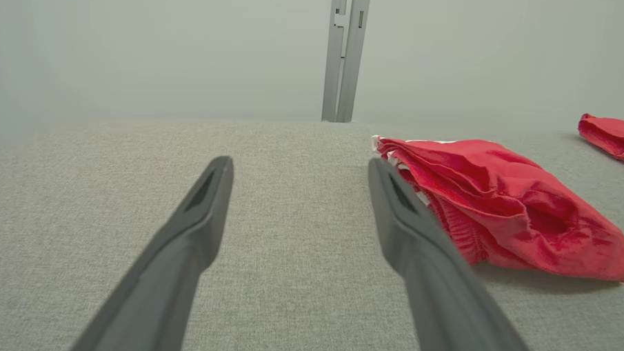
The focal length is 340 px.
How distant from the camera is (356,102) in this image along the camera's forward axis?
834mm

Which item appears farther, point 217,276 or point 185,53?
point 185,53

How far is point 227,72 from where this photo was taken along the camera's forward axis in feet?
2.512

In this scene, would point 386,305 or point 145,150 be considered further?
point 145,150

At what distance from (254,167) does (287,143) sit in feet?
0.241

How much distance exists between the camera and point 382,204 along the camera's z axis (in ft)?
0.330

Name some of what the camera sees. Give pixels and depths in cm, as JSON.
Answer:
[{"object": "garment", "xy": [501, 209], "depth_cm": 23.8}]

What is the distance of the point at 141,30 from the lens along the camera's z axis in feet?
2.279

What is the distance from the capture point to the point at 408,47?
76.9 centimetres

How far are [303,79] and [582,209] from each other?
2.080ft

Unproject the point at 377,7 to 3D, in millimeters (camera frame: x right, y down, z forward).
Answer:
(144, -366, 716)

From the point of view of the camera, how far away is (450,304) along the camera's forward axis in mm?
72

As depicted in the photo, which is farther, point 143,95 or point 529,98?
point 529,98

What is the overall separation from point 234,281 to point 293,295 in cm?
4.5

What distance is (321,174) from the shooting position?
14.85 inches

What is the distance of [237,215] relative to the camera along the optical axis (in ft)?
1.018

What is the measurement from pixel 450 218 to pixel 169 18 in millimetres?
703

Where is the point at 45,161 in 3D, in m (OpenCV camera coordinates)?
(-0.321, -0.016, 0.376)
